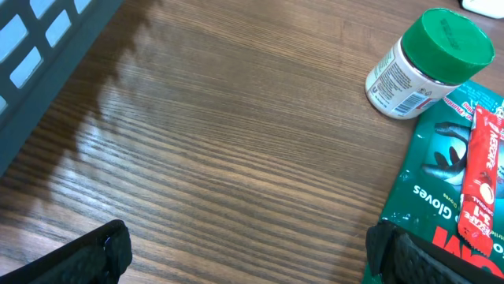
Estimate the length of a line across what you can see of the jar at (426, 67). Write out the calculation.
Actual size ≈ 6.2 cm
Edges: (399, 39), (450, 91)
Size in pixels = sqrt((450 - 399)^2 + (91 - 39)^2) = 73 px
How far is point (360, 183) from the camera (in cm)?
22.5
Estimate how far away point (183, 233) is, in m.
0.18
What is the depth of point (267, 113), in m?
0.24
